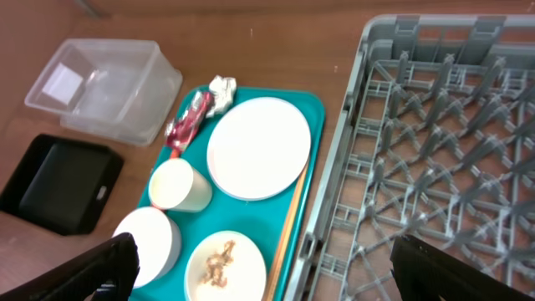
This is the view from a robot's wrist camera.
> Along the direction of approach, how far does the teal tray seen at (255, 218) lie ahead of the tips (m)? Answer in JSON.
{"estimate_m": 0.283}
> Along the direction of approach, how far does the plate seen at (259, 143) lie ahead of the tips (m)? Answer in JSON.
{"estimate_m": 0.379}
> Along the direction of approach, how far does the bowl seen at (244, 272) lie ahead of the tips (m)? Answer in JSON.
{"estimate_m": 0.211}
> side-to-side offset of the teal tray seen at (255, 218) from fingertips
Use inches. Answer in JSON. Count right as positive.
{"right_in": -0.7}
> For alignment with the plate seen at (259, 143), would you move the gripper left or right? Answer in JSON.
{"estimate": "left"}
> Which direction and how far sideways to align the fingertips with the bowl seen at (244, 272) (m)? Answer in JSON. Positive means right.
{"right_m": -0.031}
